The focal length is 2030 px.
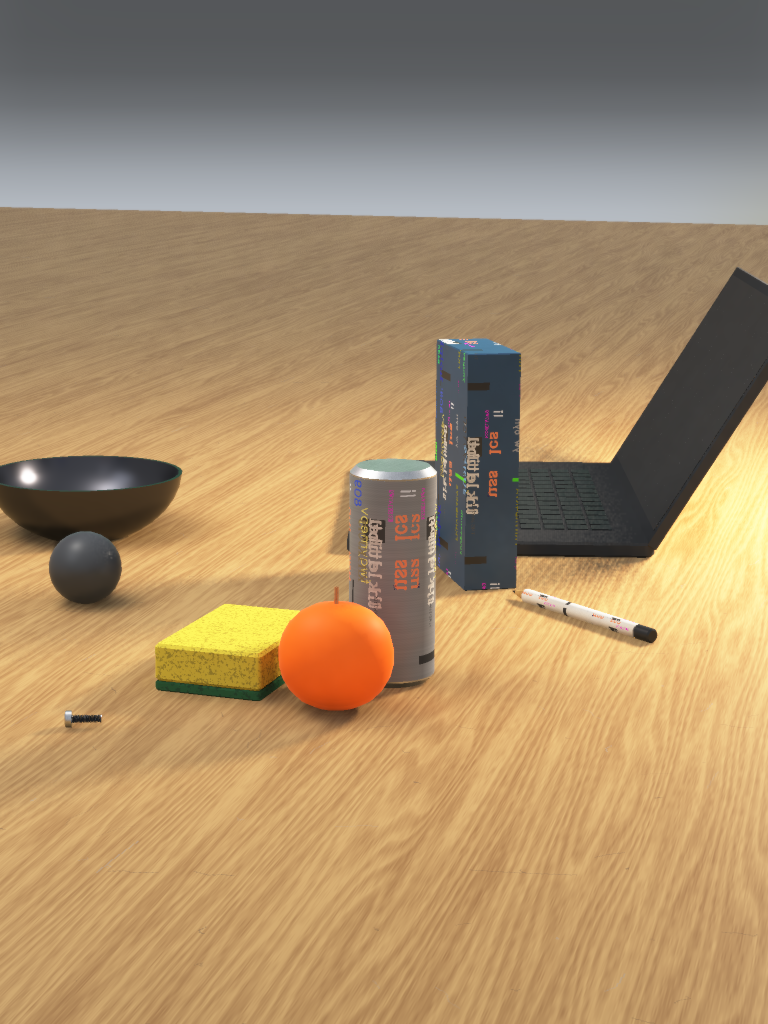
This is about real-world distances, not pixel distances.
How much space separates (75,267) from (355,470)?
9.877 ft

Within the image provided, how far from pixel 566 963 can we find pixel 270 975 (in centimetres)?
12.4

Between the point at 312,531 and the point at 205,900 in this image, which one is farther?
the point at 312,531

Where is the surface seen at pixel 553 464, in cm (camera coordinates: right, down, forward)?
(16.0, -4.5, 192.3)

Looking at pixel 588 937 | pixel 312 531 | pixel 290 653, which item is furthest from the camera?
pixel 312 531

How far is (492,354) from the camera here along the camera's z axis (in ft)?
4.760

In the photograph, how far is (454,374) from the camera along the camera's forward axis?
1.485 metres

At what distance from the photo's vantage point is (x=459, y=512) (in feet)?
4.876

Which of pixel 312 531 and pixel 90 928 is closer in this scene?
pixel 90 928

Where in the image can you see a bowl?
(87, 507)

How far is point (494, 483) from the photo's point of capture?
1.471m

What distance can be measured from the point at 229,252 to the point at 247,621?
3348 millimetres

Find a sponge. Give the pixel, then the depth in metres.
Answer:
[225, 654], 1.210 metres

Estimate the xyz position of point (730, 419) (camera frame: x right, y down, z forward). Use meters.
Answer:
(0.267, -0.071, 1.567)

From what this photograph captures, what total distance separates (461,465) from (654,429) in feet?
1.300

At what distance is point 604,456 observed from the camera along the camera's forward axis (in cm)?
203.6

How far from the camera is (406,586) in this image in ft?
4.016

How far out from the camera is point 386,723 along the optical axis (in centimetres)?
117.0

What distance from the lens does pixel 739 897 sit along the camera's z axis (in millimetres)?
921
